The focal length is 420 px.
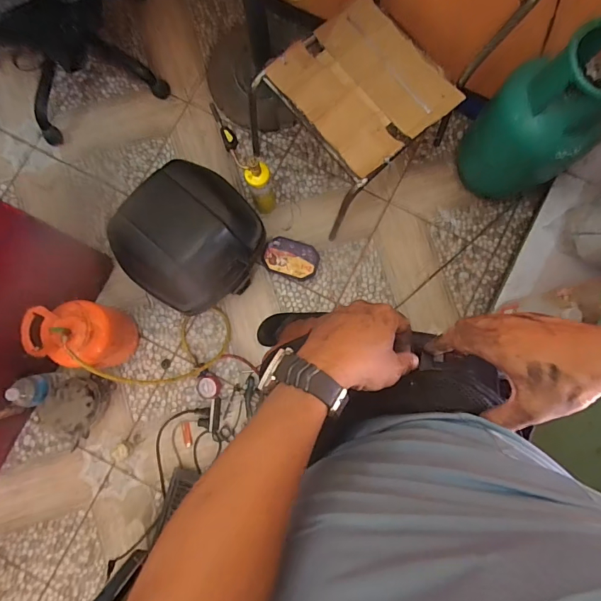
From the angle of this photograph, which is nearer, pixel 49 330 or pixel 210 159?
pixel 49 330

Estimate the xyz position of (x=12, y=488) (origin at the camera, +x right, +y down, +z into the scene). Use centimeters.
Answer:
(-89.4, 58.4, 129.4)

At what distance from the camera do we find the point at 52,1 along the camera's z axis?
108.5cm

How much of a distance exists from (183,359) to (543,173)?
1.220m

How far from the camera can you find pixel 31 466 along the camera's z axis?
4.273 feet

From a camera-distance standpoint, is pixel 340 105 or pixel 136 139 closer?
pixel 340 105

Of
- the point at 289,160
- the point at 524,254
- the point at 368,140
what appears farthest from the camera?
the point at 289,160

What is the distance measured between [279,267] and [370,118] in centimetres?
52.0

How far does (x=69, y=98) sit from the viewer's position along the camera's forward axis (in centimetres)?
146.9

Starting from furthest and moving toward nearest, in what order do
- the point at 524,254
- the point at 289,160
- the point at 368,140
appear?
the point at 289,160, the point at 524,254, the point at 368,140

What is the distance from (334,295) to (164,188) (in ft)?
2.051

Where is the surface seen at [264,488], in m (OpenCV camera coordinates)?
(-0.025, 0.131, 0.291)

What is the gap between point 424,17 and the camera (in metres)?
1.359

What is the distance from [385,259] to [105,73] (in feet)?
3.926

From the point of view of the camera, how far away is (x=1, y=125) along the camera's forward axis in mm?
1497

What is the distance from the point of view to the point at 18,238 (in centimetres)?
92.0

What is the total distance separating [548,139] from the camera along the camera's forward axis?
3.487 feet

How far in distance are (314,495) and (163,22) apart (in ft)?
5.700

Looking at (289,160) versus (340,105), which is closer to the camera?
(340,105)

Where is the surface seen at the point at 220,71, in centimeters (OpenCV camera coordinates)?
(-28.4, -81.3, 148.3)

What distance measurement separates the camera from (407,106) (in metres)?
1.064

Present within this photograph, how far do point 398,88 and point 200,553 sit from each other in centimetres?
110.6

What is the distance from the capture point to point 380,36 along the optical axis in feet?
3.483
